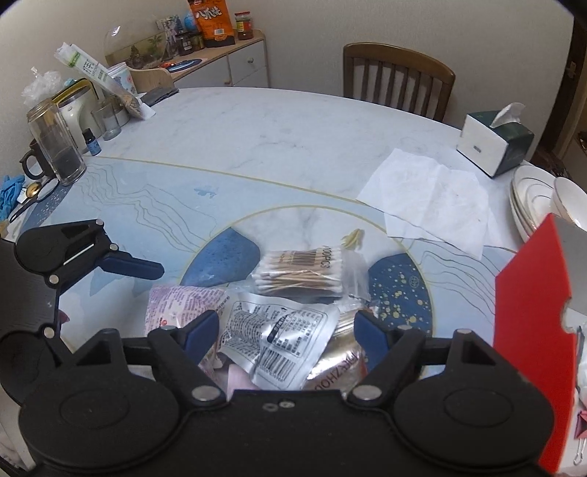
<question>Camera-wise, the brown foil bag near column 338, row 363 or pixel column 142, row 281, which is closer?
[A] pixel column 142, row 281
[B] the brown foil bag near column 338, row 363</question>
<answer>B</answer>
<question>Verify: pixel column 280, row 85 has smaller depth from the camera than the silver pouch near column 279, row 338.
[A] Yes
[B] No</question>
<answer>B</answer>
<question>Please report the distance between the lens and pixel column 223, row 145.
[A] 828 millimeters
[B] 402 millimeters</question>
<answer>B</answer>
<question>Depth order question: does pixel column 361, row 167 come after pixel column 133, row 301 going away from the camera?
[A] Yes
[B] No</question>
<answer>A</answer>
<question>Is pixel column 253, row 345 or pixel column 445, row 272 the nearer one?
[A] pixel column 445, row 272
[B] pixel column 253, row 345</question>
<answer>B</answer>
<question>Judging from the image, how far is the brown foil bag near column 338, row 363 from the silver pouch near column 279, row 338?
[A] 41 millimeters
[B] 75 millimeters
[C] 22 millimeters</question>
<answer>A</answer>
